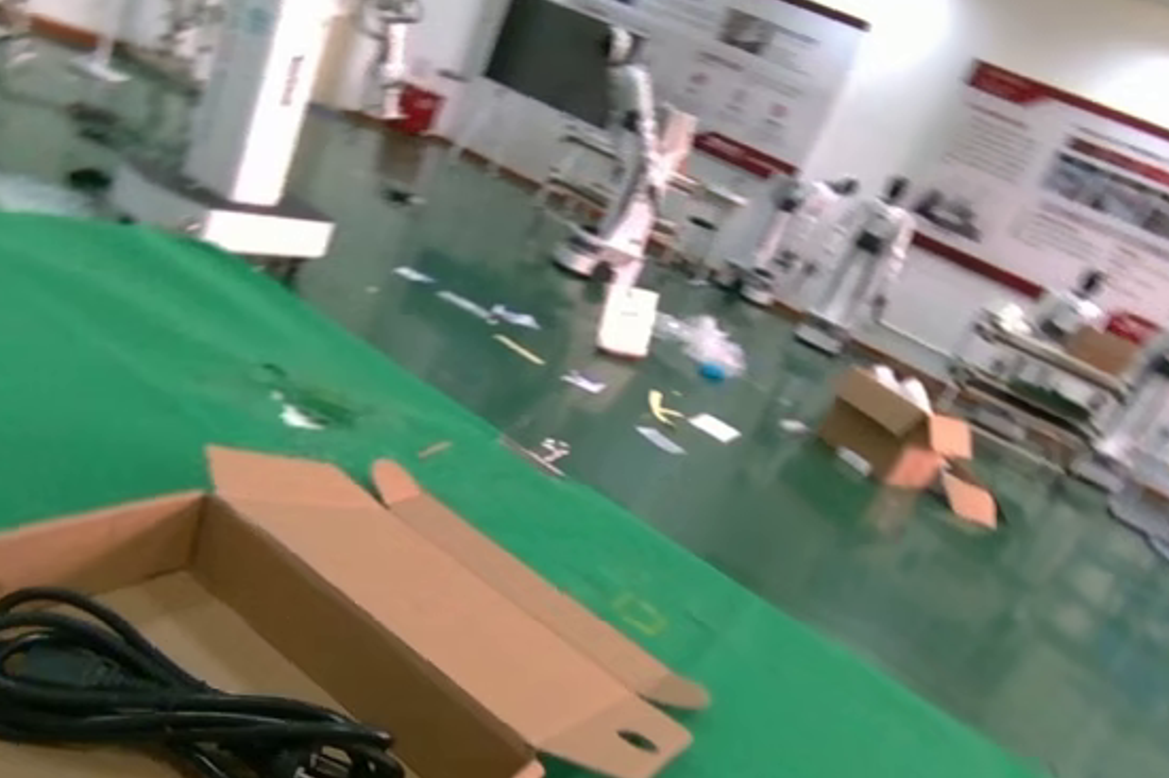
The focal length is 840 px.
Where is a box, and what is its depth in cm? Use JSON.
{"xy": [900, 441], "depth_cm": 404.7}
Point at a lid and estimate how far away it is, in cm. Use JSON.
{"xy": [536, 683], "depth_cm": 46.9}
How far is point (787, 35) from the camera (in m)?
5.751
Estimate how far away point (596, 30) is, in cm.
578.1
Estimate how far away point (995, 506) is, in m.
4.656
